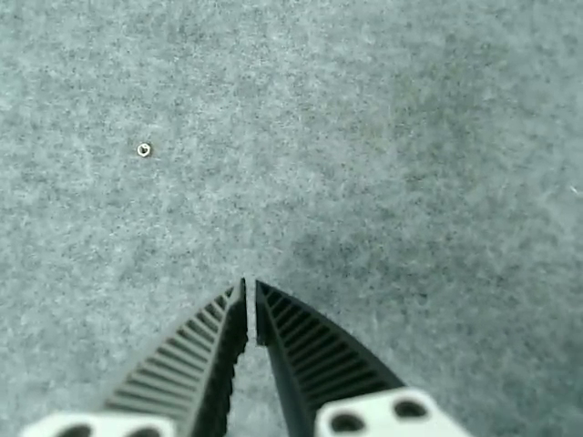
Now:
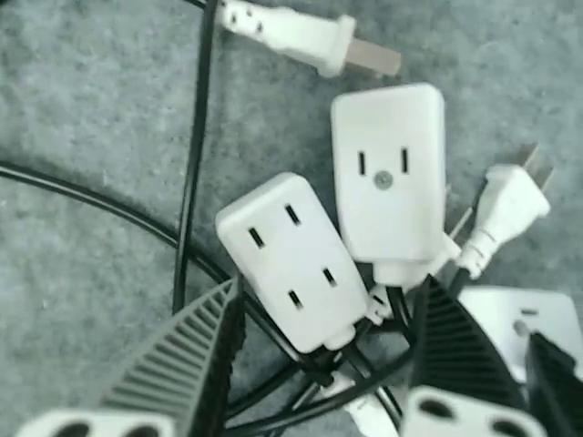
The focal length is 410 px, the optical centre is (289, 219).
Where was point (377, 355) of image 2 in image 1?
out of view
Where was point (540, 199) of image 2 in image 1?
out of view
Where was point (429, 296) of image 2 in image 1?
on the gripper
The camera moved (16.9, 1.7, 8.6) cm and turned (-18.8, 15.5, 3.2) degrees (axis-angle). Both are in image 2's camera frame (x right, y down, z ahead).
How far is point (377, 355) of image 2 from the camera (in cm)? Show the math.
Same point in image 1: out of view, so can't triangulate
Estimated depth ≈ 15.8 cm
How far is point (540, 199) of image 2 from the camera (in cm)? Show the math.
Same point in image 1: out of view, so can't triangulate
Estimated depth ≈ 14.7 cm
